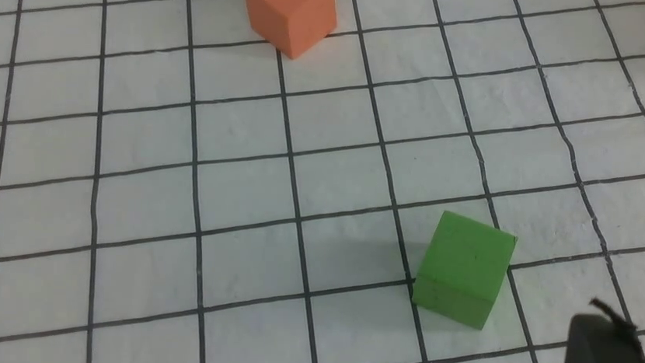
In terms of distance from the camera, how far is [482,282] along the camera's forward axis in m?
0.286

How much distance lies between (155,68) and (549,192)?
0.727ft

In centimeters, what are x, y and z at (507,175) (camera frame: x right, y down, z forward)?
(9.4, -0.3, 35.2)

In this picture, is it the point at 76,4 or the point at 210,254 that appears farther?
the point at 76,4

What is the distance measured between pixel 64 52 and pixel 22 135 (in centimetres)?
5.7

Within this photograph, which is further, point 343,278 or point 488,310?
point 343,278

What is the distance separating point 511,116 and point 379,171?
0.080 meters

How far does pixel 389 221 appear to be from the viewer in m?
0.341

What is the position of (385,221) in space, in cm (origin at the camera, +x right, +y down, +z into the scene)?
(3.1, 2.0, 34.1)

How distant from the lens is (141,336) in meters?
0.315

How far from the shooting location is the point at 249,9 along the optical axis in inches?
15.48

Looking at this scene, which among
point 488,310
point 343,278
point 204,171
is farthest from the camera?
point 204,171

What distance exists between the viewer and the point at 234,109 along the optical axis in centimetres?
37.8

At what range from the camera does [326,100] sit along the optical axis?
380mm

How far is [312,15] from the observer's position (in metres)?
0.381

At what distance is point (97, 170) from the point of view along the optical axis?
0.361 metres

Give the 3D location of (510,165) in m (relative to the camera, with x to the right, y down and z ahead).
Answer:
(0.097, -0.008, 0.355)

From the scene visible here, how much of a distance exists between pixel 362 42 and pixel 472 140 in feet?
0.290

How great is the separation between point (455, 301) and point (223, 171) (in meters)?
0.136

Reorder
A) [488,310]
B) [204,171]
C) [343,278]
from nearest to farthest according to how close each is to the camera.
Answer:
[488,310] < [343,278] < [204,171]

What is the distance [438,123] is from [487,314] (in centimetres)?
11.7

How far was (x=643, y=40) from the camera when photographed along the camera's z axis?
0.396m

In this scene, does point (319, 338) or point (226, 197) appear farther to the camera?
point (226, 197)
